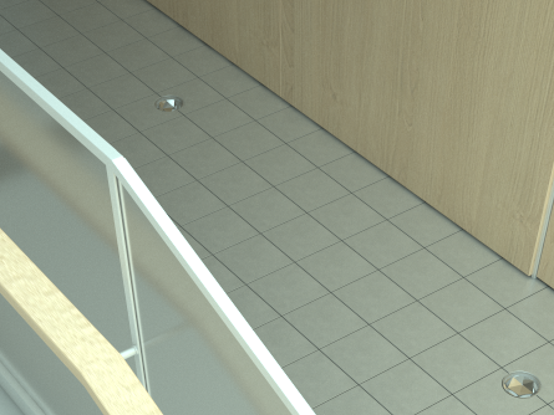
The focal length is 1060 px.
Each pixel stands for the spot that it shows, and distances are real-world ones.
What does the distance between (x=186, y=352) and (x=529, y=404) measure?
12.0ft

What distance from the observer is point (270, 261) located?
6079 millimetres

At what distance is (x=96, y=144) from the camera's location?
1.82 m

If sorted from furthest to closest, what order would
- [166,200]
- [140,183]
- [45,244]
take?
[166,200], [45,244], [140,183]

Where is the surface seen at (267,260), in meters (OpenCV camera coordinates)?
(-0.05, 0.27, 6.09)

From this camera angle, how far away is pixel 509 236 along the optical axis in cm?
597

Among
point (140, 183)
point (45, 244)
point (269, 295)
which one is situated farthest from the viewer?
point (269, 295)

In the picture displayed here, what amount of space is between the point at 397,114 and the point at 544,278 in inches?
50.3

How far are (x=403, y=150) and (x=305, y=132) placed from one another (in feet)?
2.71

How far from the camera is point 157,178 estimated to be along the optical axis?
6.75 meters

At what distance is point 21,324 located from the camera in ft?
8.55

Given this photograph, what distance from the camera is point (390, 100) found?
6.51m

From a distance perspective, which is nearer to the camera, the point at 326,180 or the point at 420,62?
the point at 420,62

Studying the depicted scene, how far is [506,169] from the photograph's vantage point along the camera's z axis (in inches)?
231

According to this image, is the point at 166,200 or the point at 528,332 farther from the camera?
the point at 166,200

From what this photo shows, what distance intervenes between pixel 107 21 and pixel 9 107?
6.36m

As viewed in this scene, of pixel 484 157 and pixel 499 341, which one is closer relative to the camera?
pixel 499 341

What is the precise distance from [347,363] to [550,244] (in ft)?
4.08

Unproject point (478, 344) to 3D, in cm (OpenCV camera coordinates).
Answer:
(102, 65, 550)

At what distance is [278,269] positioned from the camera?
19.8 feet

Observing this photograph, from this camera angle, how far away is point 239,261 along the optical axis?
6.08 meters

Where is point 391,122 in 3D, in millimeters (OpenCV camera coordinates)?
(642, -438, 6563)

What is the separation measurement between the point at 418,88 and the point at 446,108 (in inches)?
8.8
